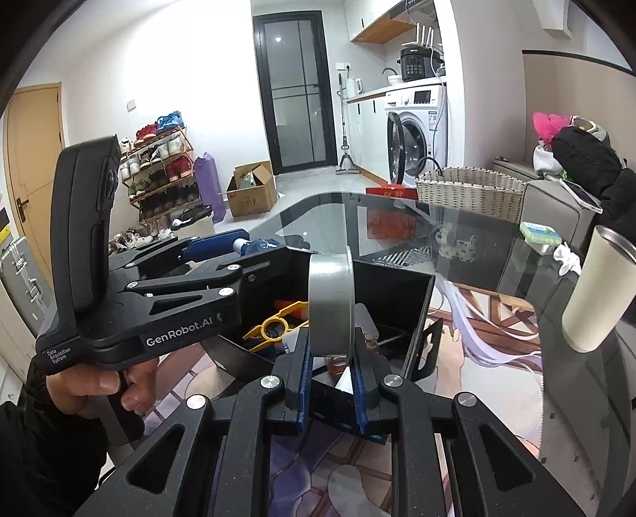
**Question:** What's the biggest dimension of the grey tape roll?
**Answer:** 4.1 centimetres

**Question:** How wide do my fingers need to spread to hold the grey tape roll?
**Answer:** 1.7 centimetres

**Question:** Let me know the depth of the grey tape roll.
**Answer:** 9.1 centimetres

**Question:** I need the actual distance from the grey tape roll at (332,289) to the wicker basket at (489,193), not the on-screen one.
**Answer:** 83.3 centimetres

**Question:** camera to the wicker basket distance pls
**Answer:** 66.0 centimetres

